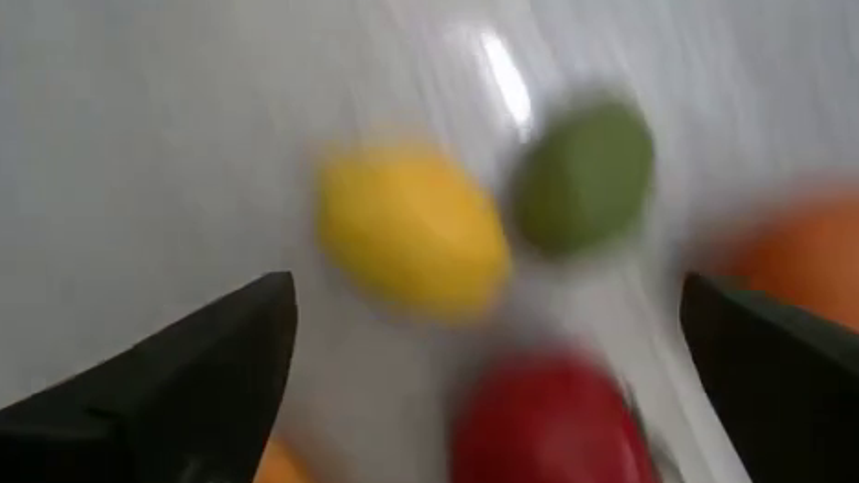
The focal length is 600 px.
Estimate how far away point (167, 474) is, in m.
0.065
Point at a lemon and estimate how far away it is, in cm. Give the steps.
Position in the image: (410, 223)
Edges: (321, 175), (506, 277)
Apparent span = sqrt((506 - 321)^2 + (277 - 175)^2) = 211 px
Actual span ≈ 7.1 cm
Depth = focal length * actual span / apparent span = 600 * 7.1 / 211 = 20.2 cm
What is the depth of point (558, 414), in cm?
17.5
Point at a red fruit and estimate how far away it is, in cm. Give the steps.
Position in the image: (551, 461)
Edges: (454, 438), (643, 438)
Apparent span = 643 - 454 = 189 px
Actual span ≈ 5.8 cm
Depth = focal length * actual span / apparent span = 600 * 5.8 / 189 = 18.4 cm
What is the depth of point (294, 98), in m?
0.231
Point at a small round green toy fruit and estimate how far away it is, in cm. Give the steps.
Position in the image: (584, 173)
Edges: (513, 213), (652, 144)
Apparent span = sqrt((652 - 513)^2 + (213 - 144)^2) = 155 px
Actual span ≈ 5.3 cm
Depth = focal length * actual span / apparent span = 600 * 5.3 / 155 = 20.5 cm
